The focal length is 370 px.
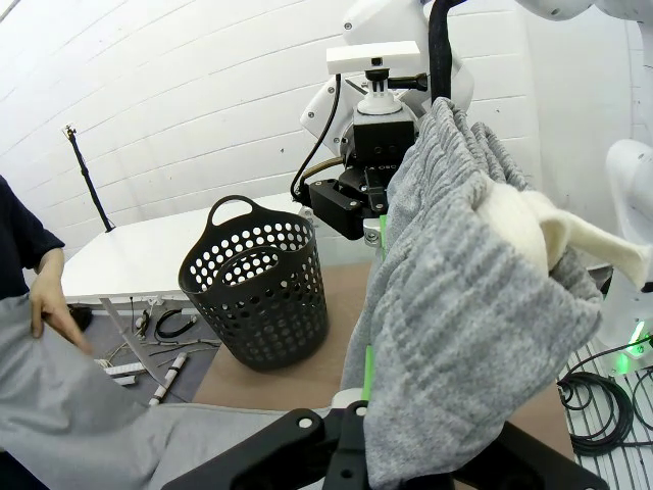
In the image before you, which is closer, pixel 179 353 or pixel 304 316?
pixel 304 316

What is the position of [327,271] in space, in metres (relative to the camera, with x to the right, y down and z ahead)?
(0.004, 0.047, 0.839)

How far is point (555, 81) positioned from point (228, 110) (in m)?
1.566

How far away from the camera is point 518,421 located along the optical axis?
0.405 meters

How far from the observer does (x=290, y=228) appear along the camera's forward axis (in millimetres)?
632

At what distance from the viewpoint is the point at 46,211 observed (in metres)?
2.215

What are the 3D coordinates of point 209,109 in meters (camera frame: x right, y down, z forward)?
(-0.577, -0.700, 1.691)

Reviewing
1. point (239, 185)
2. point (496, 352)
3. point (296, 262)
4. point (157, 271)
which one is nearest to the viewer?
point (496, 352)

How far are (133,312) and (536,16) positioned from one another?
3.044m

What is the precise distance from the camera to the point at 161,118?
5.729 feet

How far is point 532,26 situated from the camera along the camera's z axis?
4.014 feet

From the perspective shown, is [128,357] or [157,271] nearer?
[157,271]

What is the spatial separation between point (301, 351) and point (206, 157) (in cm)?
149.8

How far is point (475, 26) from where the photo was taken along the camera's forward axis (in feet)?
4.395

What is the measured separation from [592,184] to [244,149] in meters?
1.783

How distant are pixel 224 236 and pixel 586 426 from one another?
718mm

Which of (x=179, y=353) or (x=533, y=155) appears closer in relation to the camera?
(x=533, y=155)

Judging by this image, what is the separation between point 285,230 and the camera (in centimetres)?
64.1

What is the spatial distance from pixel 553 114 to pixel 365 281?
1.345 metres

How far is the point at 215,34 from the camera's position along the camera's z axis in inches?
59.02

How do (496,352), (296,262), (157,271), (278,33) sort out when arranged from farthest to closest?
(278,33), (157,271), (296,262), (496,352)

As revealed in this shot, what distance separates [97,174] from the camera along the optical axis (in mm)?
1985

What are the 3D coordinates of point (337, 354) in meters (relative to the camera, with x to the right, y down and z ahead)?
(0.020, 0.176, 0.606)
